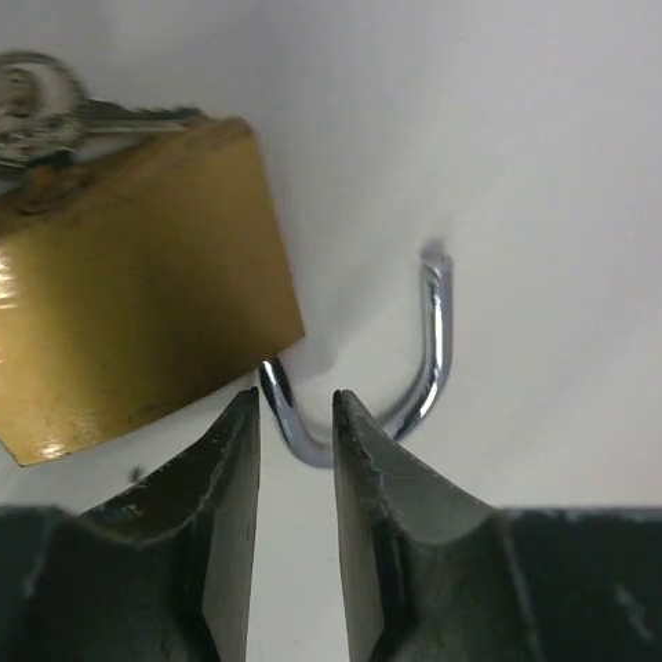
**Question:** Relative to my gripper, is the brass padlock on the left or the right? Reply in plain English.
**Answer:** For the brass padlock, it's left.

**Question:** How far are you from the small key at x=22, y=82? Measure from the fingertips. Reply in plain English.
**Answer:** I estimate 90 mm.

